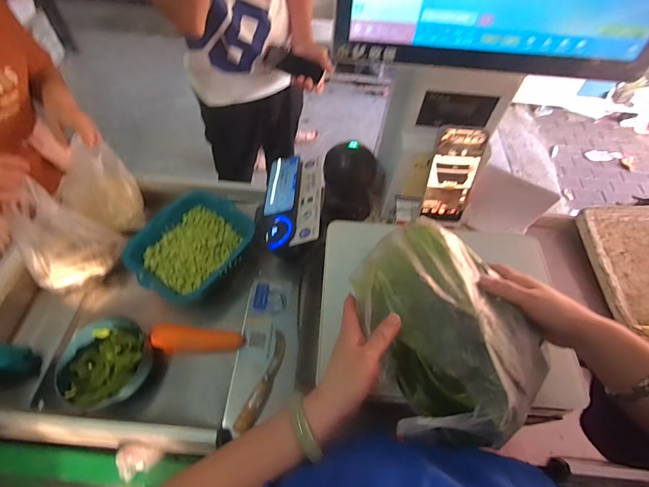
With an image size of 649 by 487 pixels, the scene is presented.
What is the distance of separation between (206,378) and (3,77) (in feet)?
2.194

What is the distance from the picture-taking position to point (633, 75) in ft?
1.364

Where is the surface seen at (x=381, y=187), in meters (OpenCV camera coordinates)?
(0.114, -0.112, 0.700)

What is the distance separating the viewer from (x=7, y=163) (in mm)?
619

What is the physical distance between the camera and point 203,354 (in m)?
0.652

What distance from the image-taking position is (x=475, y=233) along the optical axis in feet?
2.188

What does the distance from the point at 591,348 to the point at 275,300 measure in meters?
0.520

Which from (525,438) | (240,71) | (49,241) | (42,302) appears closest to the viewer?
(525,438)

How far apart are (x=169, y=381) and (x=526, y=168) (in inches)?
96.84

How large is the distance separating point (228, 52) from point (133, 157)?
142.4cm

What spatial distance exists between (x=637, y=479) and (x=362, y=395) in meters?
0.541

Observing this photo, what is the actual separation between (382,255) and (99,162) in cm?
65.2

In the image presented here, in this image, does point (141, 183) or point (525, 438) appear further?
point (141, 183)

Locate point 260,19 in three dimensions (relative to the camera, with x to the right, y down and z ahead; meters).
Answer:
(-0.166, -0.582, 0.908)

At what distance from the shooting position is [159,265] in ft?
2.407

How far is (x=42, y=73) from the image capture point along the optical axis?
77.7 cm

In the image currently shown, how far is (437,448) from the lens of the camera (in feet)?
1.089

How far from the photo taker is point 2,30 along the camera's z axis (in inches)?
26.37

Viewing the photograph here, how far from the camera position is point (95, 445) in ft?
1.874

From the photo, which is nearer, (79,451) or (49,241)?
(79,451)

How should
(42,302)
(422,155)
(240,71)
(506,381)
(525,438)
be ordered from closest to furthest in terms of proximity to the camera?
1. (506,381)
2. (422,155)
3. (525,438)
4. (42,302)
5. (240,71)

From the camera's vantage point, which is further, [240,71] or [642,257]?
[240,71]

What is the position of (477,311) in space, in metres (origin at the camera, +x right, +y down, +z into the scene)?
(0.162, 0.072, 0.370)
